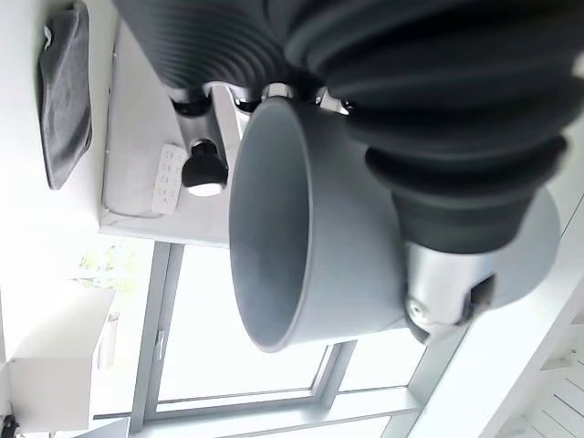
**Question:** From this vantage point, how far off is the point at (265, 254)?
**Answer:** roughly 14.8 centimeters

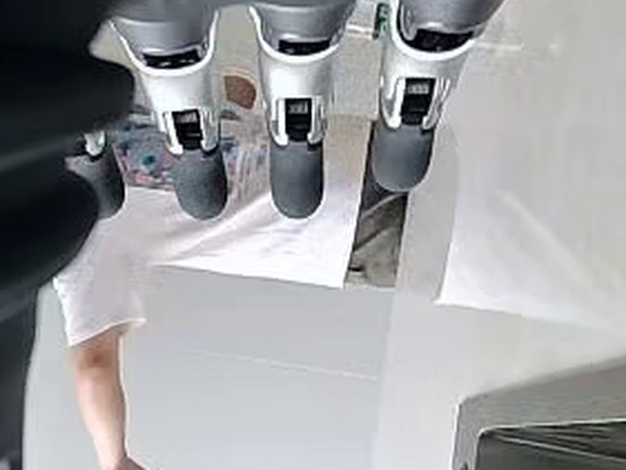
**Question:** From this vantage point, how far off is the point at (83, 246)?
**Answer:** roughly 6.6 centimeters

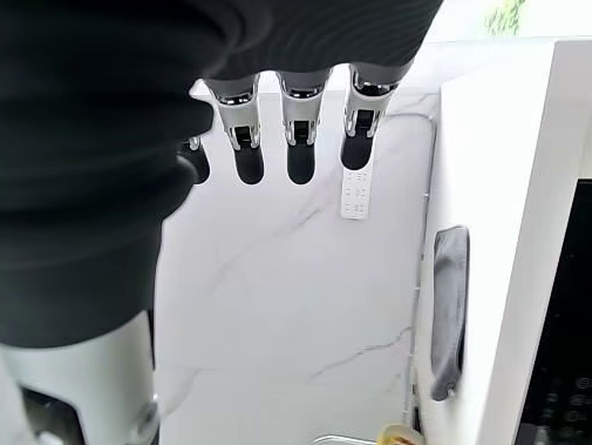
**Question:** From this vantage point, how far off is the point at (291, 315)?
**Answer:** roughly 93.1 centimeters

